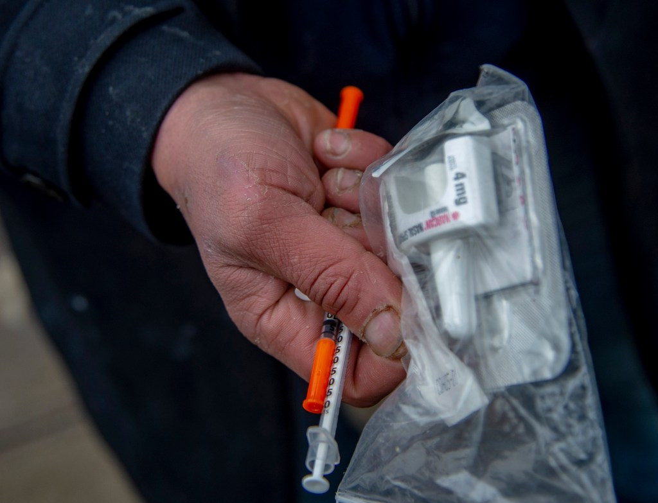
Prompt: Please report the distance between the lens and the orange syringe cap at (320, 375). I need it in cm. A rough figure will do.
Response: I'd say 26 cm.

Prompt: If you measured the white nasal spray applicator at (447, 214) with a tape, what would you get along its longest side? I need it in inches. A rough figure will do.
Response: It measures roughly 3 in.

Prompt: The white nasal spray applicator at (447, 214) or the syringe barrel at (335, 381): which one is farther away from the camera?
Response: The syringe barrel is deeper.

